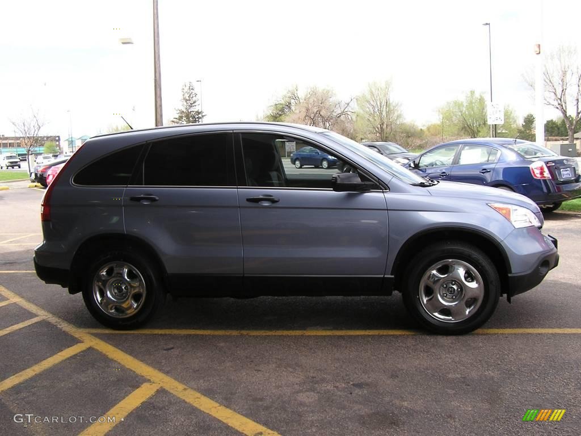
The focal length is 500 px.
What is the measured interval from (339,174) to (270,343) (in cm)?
155

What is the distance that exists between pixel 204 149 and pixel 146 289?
4.47 ft

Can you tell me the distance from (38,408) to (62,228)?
1774 mm

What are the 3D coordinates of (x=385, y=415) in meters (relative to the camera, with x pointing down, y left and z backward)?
(1.21, -0.58, -3.09)

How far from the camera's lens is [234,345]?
427 cm

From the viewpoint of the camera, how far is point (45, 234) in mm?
4641

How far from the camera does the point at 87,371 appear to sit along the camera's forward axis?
3799 mm

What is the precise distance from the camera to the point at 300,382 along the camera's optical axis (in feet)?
11.6

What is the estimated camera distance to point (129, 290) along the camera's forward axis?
4562mm

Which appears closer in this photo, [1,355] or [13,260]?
[1,355]

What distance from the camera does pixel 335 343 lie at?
425cm

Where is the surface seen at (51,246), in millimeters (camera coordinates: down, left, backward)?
(257, 2182, -4602)

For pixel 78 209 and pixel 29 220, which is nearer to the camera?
pixel 78 209

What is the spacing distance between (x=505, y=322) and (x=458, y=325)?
660 mm

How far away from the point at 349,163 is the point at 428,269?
1122 mm

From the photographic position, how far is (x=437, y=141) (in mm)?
59000

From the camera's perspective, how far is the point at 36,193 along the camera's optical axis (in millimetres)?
21281

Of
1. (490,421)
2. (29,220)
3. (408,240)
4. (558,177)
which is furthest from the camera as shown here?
(29,220)

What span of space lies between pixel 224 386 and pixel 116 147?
7.94 ft

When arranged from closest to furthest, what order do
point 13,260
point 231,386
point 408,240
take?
point 231,386, point 408,240, point 13,260

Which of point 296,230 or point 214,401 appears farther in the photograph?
point 296,230

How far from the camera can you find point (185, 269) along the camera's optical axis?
442 cm

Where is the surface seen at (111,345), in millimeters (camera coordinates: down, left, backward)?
(1094, 1537, -4320)
